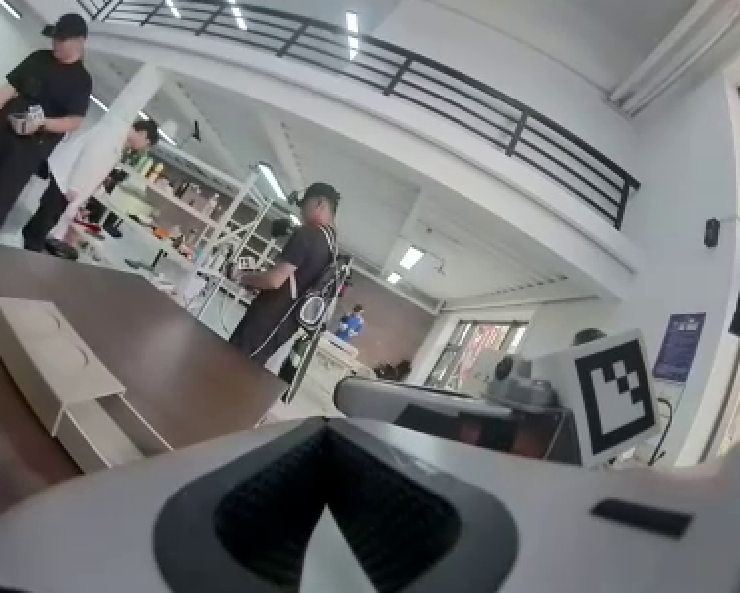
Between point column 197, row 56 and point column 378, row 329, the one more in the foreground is point column 197, row 56.
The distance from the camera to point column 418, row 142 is 7.5 ft.
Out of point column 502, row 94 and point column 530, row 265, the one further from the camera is point column 530, row 265.
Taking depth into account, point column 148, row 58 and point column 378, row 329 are 17.5 ft apart.
